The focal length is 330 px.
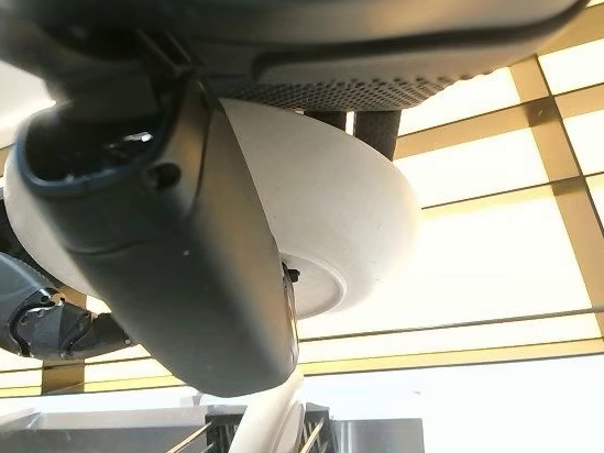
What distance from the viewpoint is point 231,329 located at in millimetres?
72

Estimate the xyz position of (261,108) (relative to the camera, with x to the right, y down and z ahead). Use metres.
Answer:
(-0.012, -0.033, 0.093)

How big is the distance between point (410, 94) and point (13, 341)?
0.738 ft

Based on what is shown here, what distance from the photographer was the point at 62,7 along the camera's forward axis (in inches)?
1.63

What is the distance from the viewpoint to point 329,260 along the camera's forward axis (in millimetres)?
122

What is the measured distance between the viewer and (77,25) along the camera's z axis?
4.4cm

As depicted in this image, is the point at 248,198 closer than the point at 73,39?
No

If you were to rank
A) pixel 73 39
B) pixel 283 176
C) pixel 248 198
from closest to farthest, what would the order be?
pixel 73 39, pixel 248 198, pixel 283 176

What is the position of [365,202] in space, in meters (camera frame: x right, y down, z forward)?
(0.022, -0.008, 0.115)

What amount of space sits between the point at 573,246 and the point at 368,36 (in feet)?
2.717

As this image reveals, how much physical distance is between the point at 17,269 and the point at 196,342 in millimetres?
171

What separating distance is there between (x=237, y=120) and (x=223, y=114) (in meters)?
0.032

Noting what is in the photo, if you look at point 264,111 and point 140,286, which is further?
point 264,111

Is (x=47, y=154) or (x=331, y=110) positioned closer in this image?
(x=47, y=154)

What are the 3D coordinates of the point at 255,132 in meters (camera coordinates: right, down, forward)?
(-0.014, -0.027, 0.096)

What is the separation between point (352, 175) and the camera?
108mm

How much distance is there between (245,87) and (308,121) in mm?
26

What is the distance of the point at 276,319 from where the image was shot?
0.275ft

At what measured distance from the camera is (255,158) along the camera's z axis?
0.324 ft

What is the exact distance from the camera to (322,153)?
4.04 inches

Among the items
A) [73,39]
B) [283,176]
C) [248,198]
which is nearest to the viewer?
[73,39]

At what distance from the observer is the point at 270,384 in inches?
3.68

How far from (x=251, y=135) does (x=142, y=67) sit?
49mm
